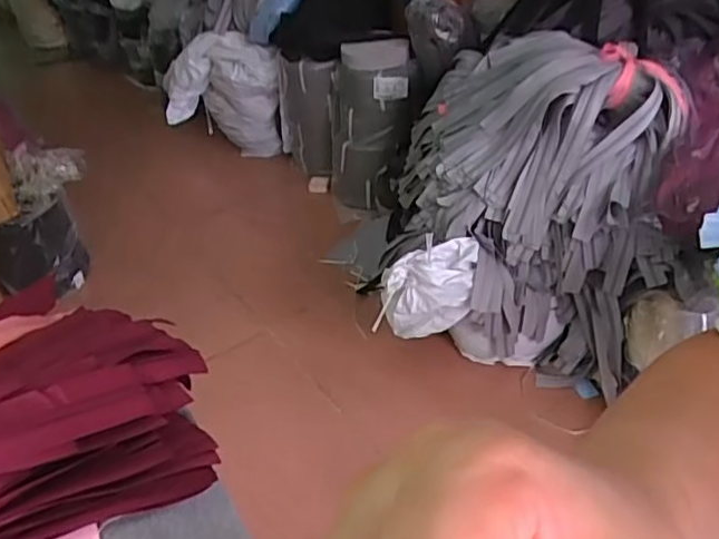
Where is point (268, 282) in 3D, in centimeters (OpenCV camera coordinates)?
(-23.9, 3.3, 167.1)

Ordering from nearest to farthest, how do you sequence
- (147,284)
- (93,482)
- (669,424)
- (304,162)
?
(669,424) < (93,482) < (147,284) < (304,162)

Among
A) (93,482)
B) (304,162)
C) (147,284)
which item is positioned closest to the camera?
(93,482)

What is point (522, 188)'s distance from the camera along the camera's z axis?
1.312 metres

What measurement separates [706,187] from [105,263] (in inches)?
55.69

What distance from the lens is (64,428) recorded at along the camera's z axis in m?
0.385

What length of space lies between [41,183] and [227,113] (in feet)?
2.179

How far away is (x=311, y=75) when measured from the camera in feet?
5.608

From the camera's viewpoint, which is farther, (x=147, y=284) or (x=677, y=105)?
(x=147, y=284)

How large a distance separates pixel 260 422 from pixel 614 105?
3.121 ft

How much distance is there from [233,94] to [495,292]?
40.40 inches

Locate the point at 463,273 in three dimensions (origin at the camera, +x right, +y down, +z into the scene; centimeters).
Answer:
(20.1, 0.8, 126.7)

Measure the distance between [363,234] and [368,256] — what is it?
0.273ft

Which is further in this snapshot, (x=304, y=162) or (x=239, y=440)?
(x=304, y=162)

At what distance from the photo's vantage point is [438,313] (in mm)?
1286

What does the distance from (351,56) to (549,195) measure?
2.193 feet

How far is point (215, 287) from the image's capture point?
1.663 meters

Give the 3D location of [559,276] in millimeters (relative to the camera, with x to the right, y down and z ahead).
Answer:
(395, 14, 1300)

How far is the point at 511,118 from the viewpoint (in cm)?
132.5

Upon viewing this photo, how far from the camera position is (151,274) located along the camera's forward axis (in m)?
1.719

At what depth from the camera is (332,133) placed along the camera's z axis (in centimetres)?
178.8

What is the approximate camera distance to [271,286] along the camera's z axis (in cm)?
166.2

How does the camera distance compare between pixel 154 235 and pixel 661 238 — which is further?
pixel 154 235
